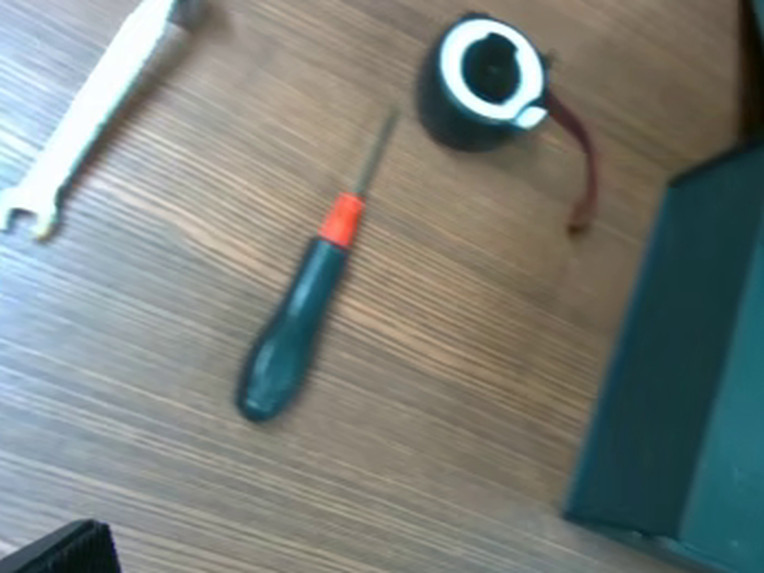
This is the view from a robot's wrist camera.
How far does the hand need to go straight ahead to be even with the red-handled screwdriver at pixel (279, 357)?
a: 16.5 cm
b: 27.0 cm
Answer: a
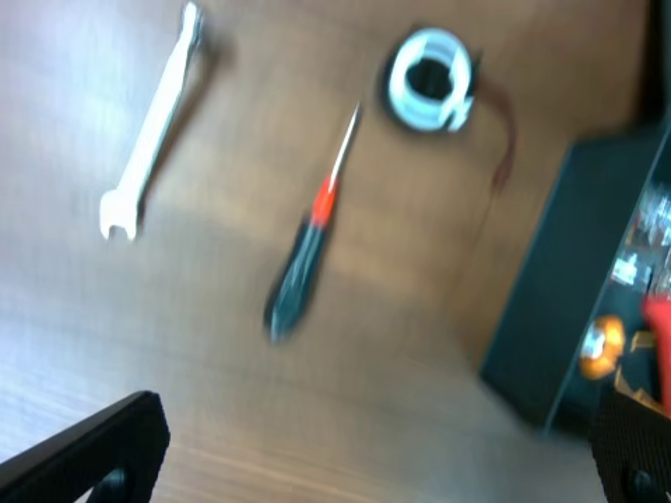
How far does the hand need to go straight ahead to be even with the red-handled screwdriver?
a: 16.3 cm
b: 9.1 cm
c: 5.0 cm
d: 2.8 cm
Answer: a
